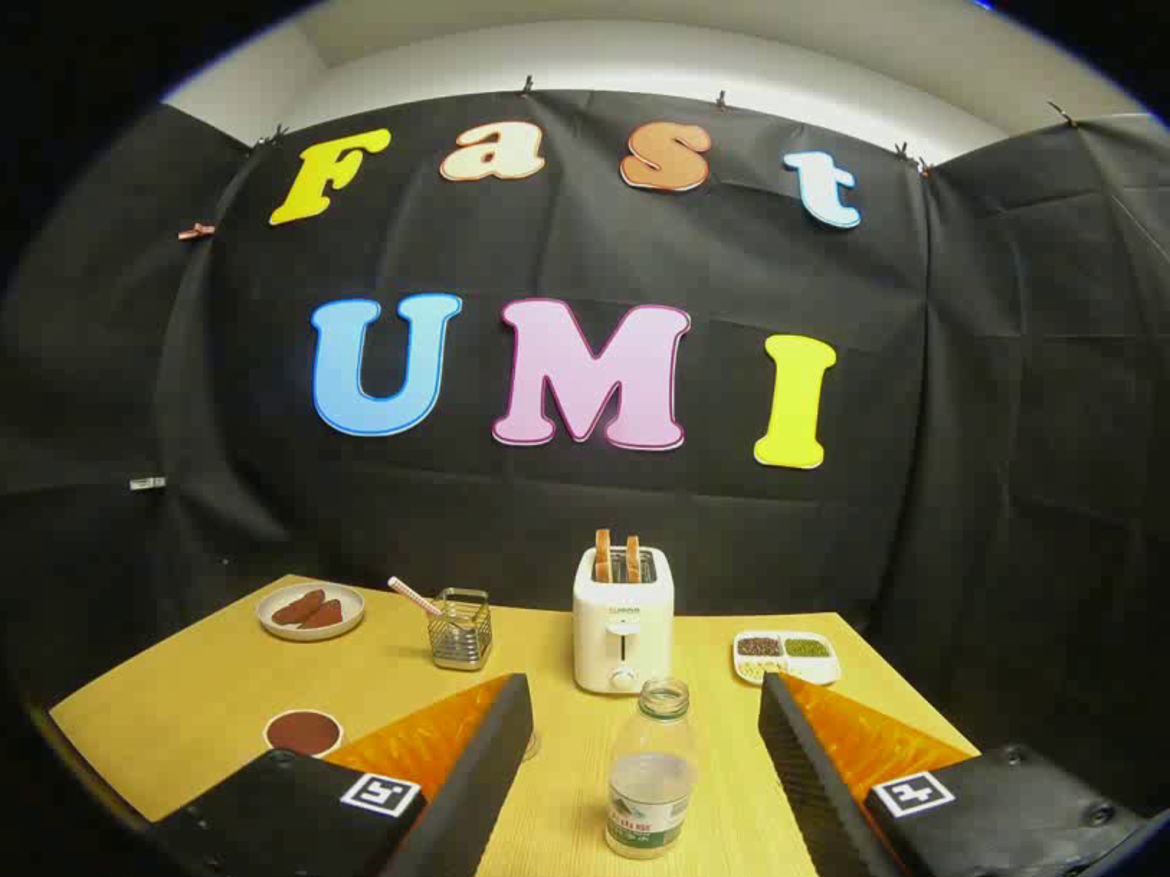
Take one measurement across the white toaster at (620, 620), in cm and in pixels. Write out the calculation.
Actual size ≈ 11.2 cm
Edges: (573, 620), (671, 620)
Size in pixels = 671 - 573 = 98 px
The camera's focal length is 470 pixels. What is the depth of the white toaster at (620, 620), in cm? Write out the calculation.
Distance from the camera = focal length * actual size / size in pixels = 470 * 11.2 / 98 = 53.7 cm
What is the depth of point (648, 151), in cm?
76.0
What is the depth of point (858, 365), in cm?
88.4
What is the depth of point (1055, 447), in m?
0.661
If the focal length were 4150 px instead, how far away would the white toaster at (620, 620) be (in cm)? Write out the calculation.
Distance from the camera = focal length * actual size / size in pixels = 4150 * 11.2 / 98 = 474.3 cm
